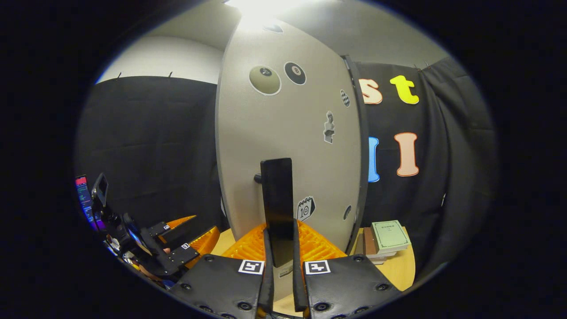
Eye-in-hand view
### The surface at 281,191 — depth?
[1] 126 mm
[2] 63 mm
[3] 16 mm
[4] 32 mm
[1] 126 mm

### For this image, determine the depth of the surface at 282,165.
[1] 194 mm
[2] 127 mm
[2] 127 mm

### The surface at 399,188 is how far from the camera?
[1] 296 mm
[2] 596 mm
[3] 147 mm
[2] 596 mm

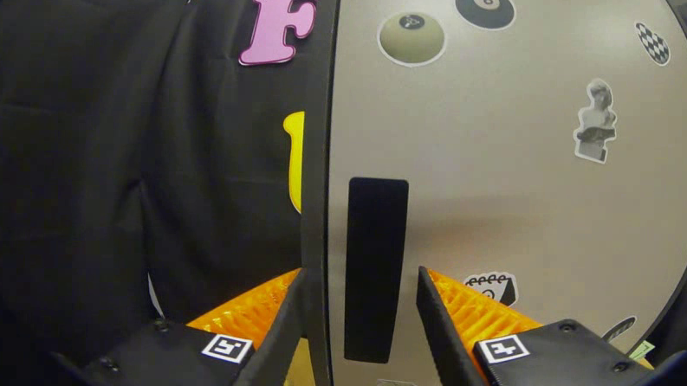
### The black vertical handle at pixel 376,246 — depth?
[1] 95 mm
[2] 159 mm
[2] 159 mm

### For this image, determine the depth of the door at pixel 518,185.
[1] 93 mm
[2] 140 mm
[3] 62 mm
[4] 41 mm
[2] 140 mm

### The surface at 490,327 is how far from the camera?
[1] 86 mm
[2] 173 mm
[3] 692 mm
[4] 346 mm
[1] 86 mm

